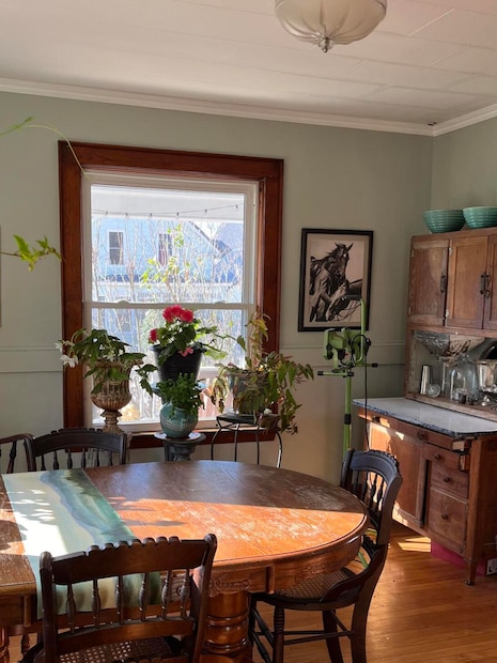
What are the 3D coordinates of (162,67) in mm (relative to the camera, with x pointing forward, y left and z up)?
(3730, 448, 1368)

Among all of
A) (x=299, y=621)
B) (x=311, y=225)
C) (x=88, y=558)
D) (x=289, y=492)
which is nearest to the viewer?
(x=88, y=558)

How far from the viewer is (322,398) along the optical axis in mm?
4844

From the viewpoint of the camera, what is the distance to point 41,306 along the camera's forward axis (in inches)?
163

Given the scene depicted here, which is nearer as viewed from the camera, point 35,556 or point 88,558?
point 88,558

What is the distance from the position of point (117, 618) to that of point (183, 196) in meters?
3.22

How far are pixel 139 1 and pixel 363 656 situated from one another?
269 centimetres

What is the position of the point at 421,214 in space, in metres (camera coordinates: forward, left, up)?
(5.06, -1.22, 0.82)

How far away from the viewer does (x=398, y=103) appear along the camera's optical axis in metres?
4.42

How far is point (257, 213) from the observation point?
15.4ft

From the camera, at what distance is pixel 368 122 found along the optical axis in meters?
4.83

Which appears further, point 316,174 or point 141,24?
point 316,174

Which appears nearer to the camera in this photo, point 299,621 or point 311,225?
point 299,621

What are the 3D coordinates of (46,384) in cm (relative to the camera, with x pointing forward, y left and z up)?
(417, 122, -32)

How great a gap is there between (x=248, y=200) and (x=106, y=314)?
1.21 meters

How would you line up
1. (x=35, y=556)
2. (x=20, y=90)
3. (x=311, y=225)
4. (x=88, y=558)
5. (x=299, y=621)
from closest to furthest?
(x=88, y=558) → (x=35, y=556) → (x=299, y=621) → (x=20, y=90) → (x=311, y=225)

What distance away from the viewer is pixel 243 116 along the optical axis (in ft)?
14.9

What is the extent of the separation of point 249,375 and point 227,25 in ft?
6.25

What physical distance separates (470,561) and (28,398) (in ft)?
8.81

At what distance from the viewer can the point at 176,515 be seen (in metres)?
2.39

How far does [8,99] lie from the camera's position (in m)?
4.03

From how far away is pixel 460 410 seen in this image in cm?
429

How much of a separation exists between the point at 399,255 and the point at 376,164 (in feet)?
2.10
